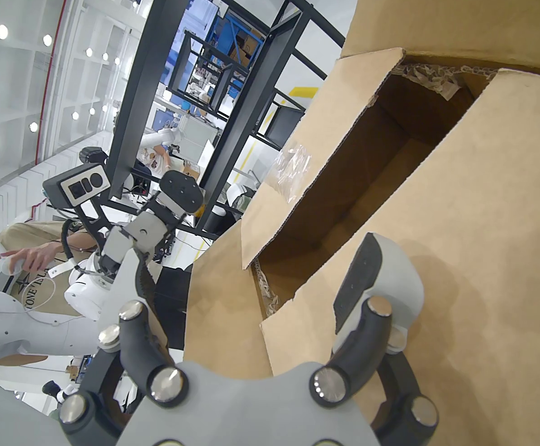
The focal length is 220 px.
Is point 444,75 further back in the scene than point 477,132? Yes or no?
Yes.
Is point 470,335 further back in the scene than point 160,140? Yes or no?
No.
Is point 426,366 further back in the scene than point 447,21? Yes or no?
No.
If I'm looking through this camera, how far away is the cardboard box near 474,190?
Roughly 99 millimeters.
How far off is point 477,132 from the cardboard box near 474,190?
Best guess: 31 millimeters.
